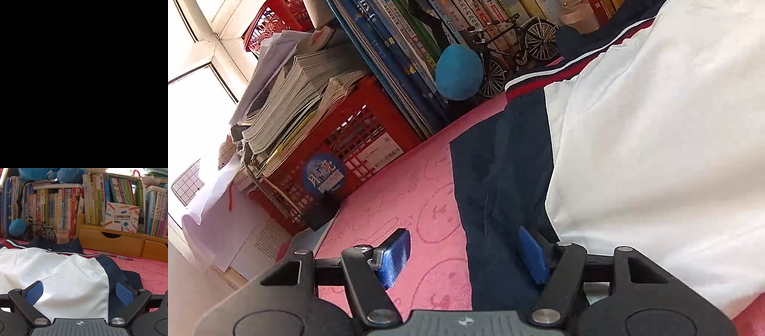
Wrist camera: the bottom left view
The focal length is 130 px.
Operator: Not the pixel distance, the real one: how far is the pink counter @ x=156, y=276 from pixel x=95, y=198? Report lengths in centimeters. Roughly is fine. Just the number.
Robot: 36
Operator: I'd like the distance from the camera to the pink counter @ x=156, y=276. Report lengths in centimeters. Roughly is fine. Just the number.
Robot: 34
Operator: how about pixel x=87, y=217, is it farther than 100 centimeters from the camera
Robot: no
